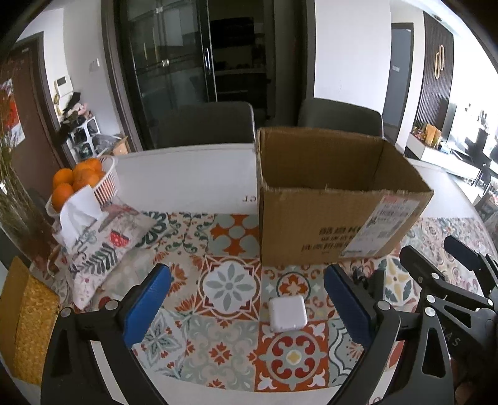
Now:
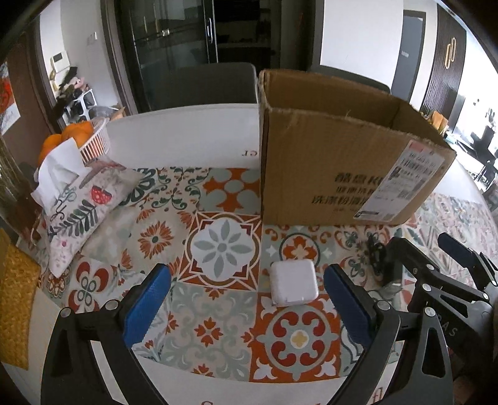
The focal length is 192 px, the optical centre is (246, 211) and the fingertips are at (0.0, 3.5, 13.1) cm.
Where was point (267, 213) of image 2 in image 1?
[265, 258]
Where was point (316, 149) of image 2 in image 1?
[302, 214]
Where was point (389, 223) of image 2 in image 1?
[373, 256]
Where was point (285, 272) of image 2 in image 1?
[281, 306]
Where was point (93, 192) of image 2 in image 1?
[112, 236]
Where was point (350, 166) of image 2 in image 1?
[331, 222]
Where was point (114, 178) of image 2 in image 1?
[130, 223]
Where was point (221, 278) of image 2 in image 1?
[229, 311]
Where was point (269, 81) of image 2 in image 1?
[264, 139]
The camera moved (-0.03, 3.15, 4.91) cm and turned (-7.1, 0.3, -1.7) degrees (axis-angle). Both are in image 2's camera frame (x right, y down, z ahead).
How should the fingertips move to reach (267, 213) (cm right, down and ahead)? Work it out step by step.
Same point in image 1: (265, 258)
Lens distortion: small
Corrected for the turn = (265, 258) rotated by (7.1, -0.3, 1.7) degrees = (263, 234)
Parallax in y = 234 - 213 = 21 px
Pixels from centre = 234 - 211 = 23 px
Depth = (focal length × move down - pixels from centre × move ahead) / parallax = (192 × 3.15 - 23 × 4.91) / 21 = (604.8 - 112.93) / 21 = 491.87 / 21 = 23.4 cm
Right of the camera = (x - centre x) × depth / focal length = (267 - 246) × 23.4 / 192 = 2.6 cm
Down from the camera = (y - centre y) × depth / focal length = (213 - 211) × 23.4 / 192 = 0.2 cm
Offset = (right, down, depth) - fingertips = (2.6, 0.2, 23.4) - (0.0, 3.5, 13.1) = (2.6, -3.3, 10.3) cm
If I closed now, would that point be between the fingertips? no
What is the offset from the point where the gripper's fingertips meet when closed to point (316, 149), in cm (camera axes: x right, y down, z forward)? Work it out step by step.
Same point in image 1: (302, 214)
Lens distortion: too large to triangulate
Depth ≈ 14.4 cm
Right of the camera ≈ 5.7 cm
Down from the camera ≈ -5.2 cm
Offset = (right, down, depth) - fingertips = (5.7, -5.2, 14.4) - (0.0, 3.5, 13.1) = (5.7, -8.7, 1.3) cm
If I closed now, would that point be between the fingertips? no
